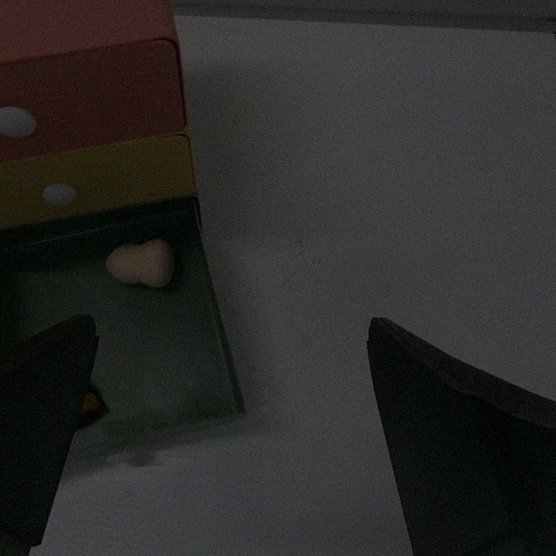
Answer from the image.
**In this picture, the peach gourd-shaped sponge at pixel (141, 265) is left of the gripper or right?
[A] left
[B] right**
[A]

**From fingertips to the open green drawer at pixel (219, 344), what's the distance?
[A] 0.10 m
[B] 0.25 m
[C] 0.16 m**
[B]

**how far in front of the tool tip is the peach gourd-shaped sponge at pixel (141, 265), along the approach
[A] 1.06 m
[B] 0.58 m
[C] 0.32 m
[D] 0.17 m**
[D]

